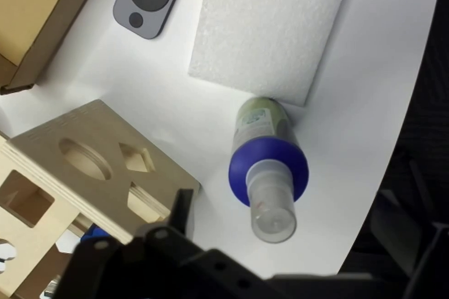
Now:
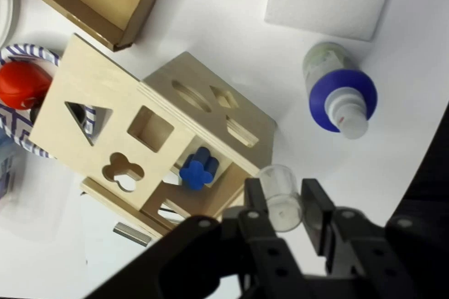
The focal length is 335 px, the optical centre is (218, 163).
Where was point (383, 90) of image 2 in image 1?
[316, 157]
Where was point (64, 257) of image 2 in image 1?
out of view
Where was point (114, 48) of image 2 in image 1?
[1, 91]
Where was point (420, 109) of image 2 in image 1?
[355, 181]
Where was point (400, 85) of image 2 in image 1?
[335, 156]
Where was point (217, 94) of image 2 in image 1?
[130, 152]
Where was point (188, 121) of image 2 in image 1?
[68, 195]
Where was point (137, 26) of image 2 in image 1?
[39, 65]
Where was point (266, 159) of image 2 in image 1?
hidden
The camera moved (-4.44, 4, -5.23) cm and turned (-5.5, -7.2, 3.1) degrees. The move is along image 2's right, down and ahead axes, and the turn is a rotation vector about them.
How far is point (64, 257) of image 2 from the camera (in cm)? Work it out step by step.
Match in image 1: out of view, so can't triangulate
Depth by eye ≈ 61.6 cm
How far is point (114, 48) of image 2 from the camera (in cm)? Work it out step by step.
Match in image 1: (1, 91)
Lens distortion: small
Corrected for the turn = (1, 91) rotated by (5.5, 7.2, -3.1) degrees = (48, 73)
Disparity in x = 48 − 114 = -66 px
Pixels from centre = 48 − 218 = -170 px
Depth = (focal length × move right − pixels from centre × move ahead) ÷ disparity = (335 × (-4.44) − (-170) × (-5.23)) ÷ (-66) = (-1487.4 − 889.1) ÷ (-66) = -2376.5 ÷ (-66) = 36.0 cm
